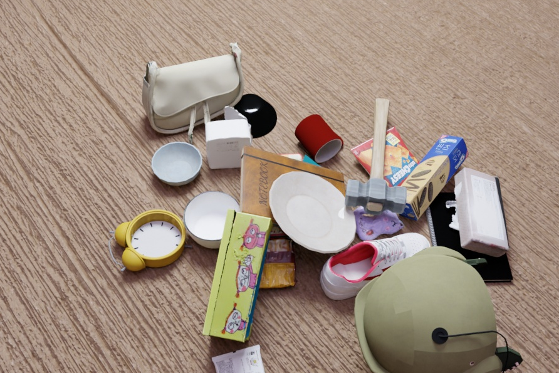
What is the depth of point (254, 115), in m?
1.298
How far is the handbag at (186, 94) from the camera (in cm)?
125.3
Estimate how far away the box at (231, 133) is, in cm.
125.4
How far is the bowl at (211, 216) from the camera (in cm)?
115.0
